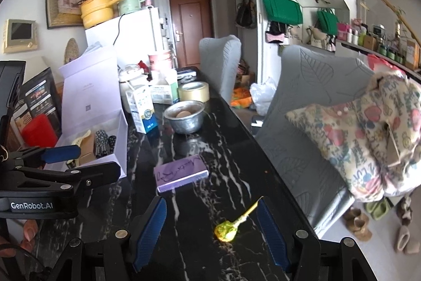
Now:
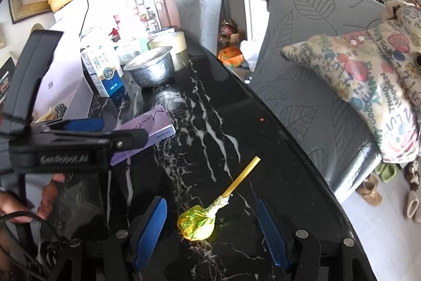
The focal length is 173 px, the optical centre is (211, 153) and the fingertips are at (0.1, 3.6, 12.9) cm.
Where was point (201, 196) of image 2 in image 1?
[226, 217]
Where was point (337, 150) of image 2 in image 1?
[320, 193]
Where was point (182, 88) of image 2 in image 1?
[209, 139]
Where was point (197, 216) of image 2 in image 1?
[228, 226]
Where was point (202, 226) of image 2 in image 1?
[230, 232]
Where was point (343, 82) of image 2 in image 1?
[325, 146]
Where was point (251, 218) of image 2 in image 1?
[256, 231]
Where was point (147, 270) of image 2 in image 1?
[191, 261]
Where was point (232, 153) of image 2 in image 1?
[245, 192]
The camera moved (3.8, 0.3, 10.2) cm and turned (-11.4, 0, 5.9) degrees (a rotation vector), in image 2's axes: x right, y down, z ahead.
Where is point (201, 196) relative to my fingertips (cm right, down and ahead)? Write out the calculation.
Match in image 1: (226, 217)
Lens distortion: small
Without the rotation = (226, 217) rotated by (11.4, 0, -5.9) degrees = (230, 178)
Parallax in x = 230 - 201 = 29 px
Pixels from centre = 230 - 211 = 19 px
Depth = (focal length * move right - pixels from centre * move ahead) / parallax = (173 * 3.8 - 19 * 10.2) / 29 = (657.4 - 193.8) / 29 = 463.6 / 29 = 16.0 cm
Right of the camera = (x - centre x) * depth / focal length = (201 - 211) * 16.0 / 173 = -0.9 cm
Down from the camera = (y - centre y) * depth / focal length = (196 - 153) * 16.0 / 173 = 4.0 cm
From the fingertips = (right, down, depth) - fingertips = (-0.9, 4.0, 16.0) - (0.1, 3.6, 12.9) = (-1.0, 0.4, 3.1) cm
Is that point where the fingertips would close? no
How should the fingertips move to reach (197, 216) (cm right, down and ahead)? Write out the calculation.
Match in image 1: (228, 226)
Lens distortion: too large to triangulate
Estimated depth ~ 11.4 cm
Right of the camera ~ -1.0 cm
Down from the camera ~ 4.4 cm
From the fingertips = (right, down, depth) - fingertips = (-1.0, 4.4, 11.4) - (0.1, 3.6, 12.9) = (-1.1, 0.8, -1.5) cm
Is that point where the fingertips would close? yes
